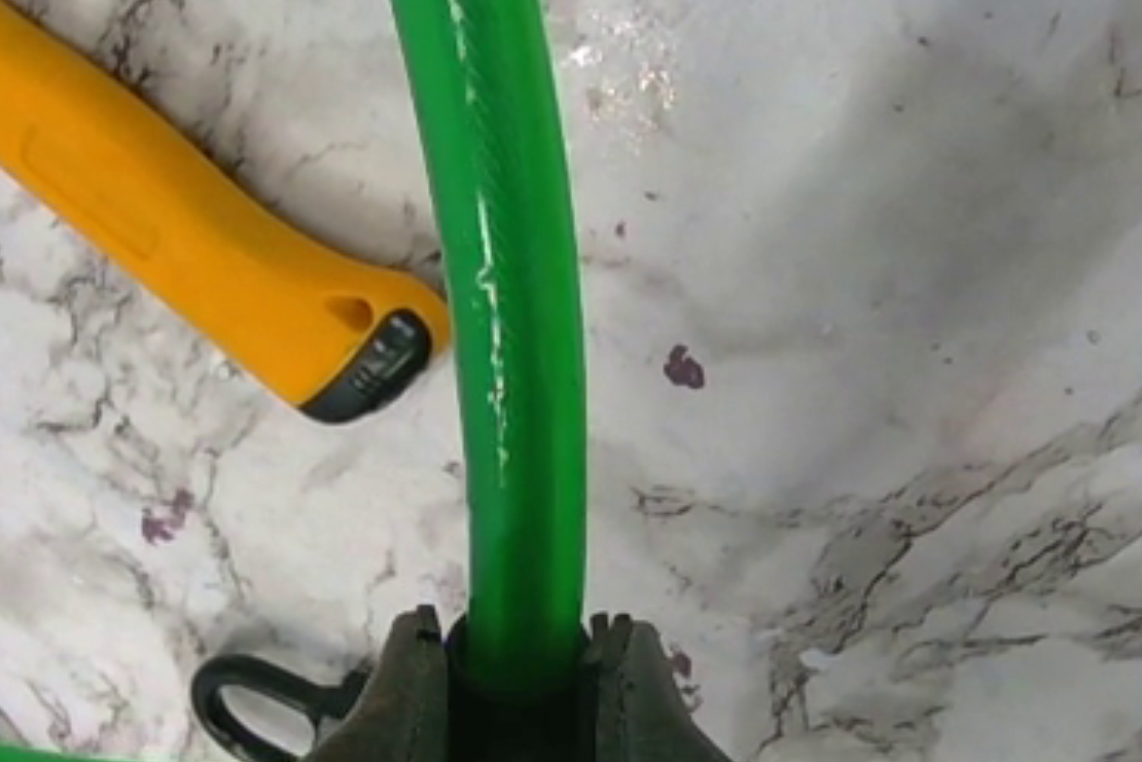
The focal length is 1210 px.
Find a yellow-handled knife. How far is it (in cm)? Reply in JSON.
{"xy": [331, 331], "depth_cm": 22.5}
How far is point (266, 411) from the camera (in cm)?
27.2
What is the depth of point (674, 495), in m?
0.253
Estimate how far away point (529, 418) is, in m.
0.120
